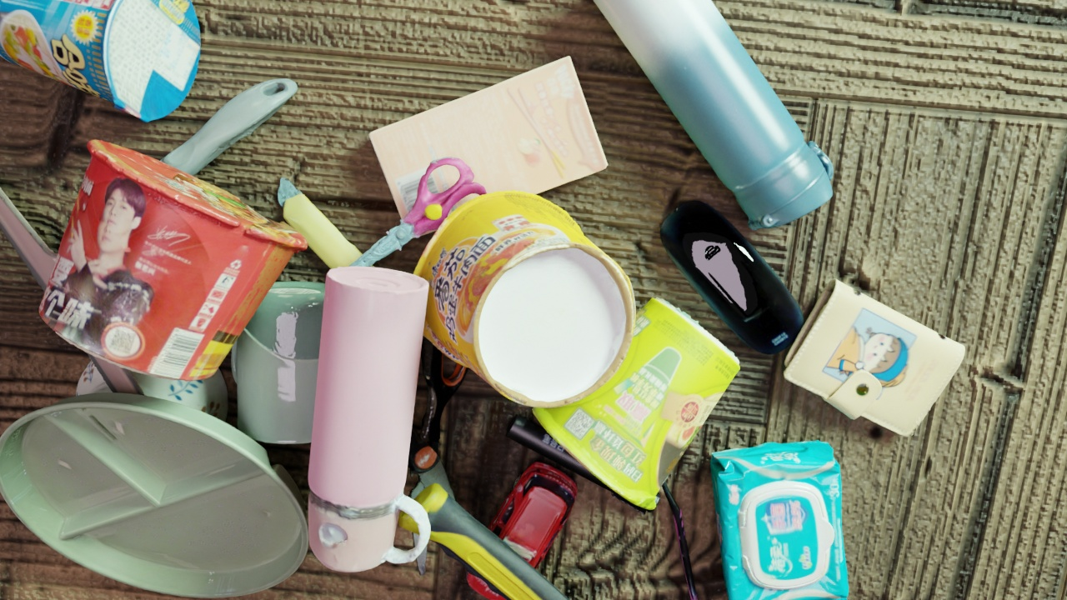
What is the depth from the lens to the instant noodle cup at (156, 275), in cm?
47.9
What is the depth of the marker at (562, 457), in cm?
60.3
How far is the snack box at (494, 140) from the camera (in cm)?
56.2
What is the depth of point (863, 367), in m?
0.562
